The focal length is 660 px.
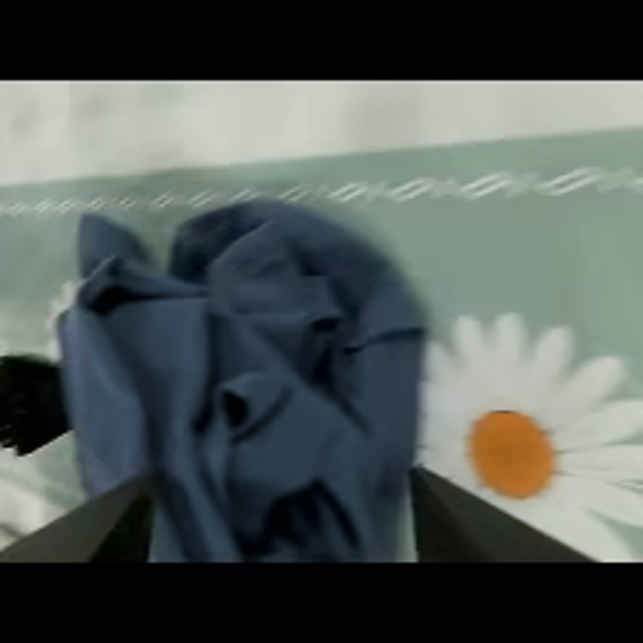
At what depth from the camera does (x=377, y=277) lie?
0.316 metres

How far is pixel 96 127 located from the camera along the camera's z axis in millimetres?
452

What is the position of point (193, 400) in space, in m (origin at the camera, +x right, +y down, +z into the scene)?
(-0.041, 0.021, 0.319)

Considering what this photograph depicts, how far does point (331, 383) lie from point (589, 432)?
4.63 inches

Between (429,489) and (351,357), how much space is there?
147 millimetres

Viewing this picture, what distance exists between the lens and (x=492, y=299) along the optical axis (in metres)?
0.282

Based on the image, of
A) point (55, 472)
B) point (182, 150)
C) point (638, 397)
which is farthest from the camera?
point (55, 472)

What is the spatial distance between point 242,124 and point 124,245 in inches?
4.51

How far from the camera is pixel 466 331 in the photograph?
0.958ft

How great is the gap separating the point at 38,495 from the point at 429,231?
1.450ft

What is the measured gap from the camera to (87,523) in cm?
15.0

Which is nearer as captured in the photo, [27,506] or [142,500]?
[142,500]

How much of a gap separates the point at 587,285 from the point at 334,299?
117 millimetres

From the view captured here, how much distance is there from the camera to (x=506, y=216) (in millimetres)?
274

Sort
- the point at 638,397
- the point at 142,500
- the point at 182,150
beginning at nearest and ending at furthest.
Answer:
the point at 142,500 → the point at 638,397 → the point at 182,150

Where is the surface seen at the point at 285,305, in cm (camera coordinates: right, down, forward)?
(0.3, -2.6, 33.2)

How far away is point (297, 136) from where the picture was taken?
33.9cm

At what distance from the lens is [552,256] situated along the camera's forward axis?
26.4 centimetres

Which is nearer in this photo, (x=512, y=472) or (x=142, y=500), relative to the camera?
(x=142, y=500)

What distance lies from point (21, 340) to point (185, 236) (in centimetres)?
24.6

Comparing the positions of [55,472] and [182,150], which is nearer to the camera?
[182,150]

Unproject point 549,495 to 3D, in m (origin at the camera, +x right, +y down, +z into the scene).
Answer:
(0.113, 0.057, 0.275)

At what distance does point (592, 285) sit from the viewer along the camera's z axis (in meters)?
0.255
